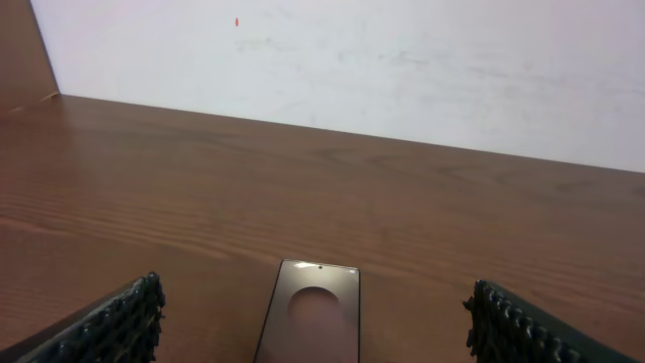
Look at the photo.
In the plane at right angles to the fingers, the tool must move to align with the phone by 1.0 centimeters left and 15.3 centimeters down.
Measured from the camera, the phone is 27.4 centimeters away.
